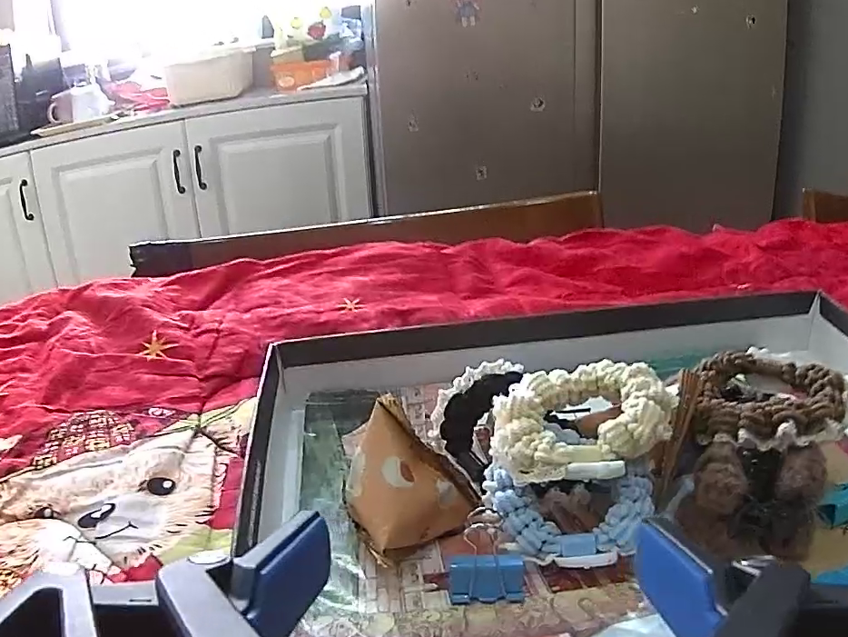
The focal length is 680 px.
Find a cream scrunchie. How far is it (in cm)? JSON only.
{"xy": [525, 445], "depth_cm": 24.2}
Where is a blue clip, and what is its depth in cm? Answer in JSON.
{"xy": [475, 577], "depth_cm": 22.8}
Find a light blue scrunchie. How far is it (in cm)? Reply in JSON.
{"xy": [515, 503], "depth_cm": 24.0}
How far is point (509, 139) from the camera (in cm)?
131.5
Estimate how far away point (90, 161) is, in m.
1.45
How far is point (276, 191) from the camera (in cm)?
160.3
